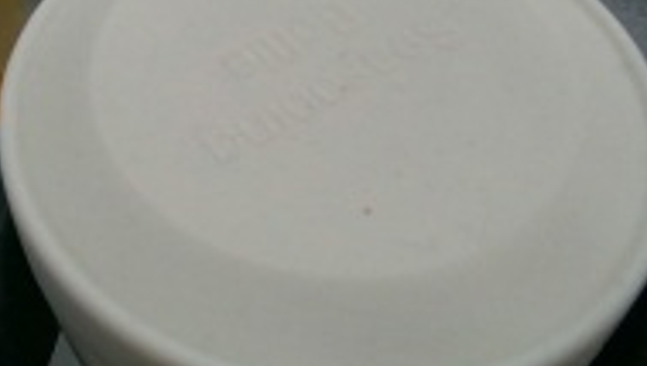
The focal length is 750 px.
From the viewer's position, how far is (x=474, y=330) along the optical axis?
0.061 m

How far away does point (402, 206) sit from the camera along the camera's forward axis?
0.216 ft

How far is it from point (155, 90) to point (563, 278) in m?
0.039

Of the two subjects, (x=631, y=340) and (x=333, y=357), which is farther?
(x=631, y=340)

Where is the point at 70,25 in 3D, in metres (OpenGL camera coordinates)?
(-0.026, 0.016, -0.073)

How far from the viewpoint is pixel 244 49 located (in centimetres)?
7.3

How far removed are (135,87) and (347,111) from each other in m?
0.020

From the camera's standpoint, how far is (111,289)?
0.058 metres

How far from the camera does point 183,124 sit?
0.068m

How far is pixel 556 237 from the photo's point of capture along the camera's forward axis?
0.066 metres

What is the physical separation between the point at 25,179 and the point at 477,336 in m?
0.039

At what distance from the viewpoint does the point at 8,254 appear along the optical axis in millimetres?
70

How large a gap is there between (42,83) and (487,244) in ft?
0.141

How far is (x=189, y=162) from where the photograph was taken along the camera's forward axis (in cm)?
6.5

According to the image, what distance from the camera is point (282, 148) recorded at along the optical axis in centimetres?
6.8

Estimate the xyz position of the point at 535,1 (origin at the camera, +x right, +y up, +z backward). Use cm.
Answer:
(2.2, 2.0, -8.2)

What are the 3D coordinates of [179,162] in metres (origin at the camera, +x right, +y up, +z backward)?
(-0.013, 0.002, -0.065)

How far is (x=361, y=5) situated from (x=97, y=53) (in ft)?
0.091

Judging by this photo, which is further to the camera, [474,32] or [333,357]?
[474,32]
